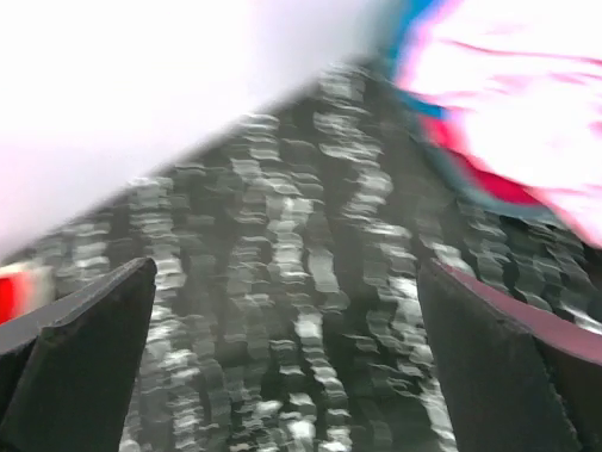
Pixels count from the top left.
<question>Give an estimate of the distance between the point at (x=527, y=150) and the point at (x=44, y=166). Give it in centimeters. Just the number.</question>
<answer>65.2</answer>
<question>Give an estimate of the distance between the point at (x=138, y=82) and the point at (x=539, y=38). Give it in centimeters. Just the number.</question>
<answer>47.6</answer>
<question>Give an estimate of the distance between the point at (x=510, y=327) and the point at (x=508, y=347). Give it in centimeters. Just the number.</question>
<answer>0.4</answer>
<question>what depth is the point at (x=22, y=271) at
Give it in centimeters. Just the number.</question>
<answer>75.7</answer>
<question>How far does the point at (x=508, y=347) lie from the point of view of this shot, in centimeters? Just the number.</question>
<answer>8.9</answer>
